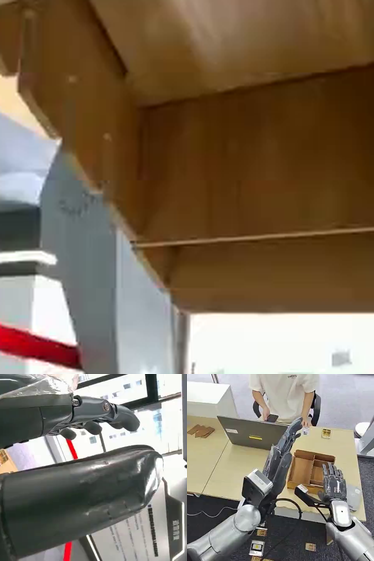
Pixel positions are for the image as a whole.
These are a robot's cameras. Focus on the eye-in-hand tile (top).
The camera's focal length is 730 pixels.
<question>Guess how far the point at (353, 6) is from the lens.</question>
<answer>0.225 m</answer>
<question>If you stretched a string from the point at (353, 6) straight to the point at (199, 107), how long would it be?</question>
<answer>0.060 m</answer>
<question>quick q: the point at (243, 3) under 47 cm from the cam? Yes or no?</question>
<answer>yes</answer>
